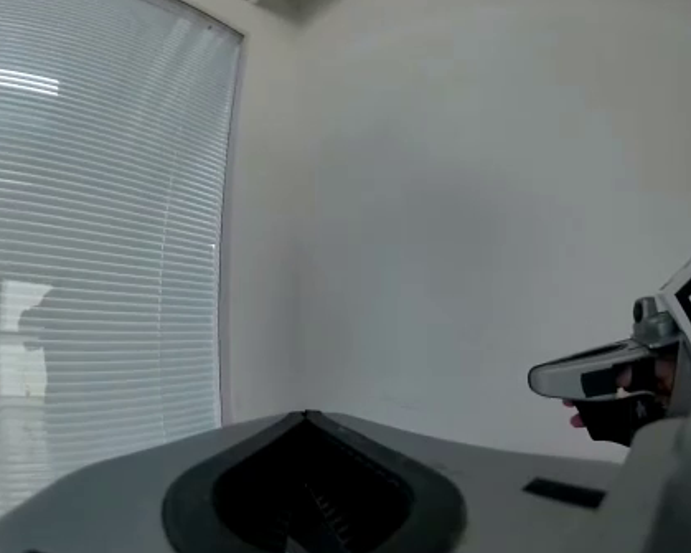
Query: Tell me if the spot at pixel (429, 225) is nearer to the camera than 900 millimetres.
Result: Yes
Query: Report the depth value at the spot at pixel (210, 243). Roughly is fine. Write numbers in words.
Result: Six hundred millimetres
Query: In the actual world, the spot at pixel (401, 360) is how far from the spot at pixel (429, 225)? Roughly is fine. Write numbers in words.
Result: Three hundred thirty-seven millimetres
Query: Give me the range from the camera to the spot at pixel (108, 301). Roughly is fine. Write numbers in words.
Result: Three hundred seventy-six millimetres
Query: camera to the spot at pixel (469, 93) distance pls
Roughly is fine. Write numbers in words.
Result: Five hundred sixty-two millimetres
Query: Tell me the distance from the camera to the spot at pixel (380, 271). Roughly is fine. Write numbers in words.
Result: Six hundred sixty-eight millimetres
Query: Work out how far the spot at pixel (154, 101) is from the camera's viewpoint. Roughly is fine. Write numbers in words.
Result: Four hundred ninety-two millimetres
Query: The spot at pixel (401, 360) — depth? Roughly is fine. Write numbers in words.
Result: Six hundred three millimetres
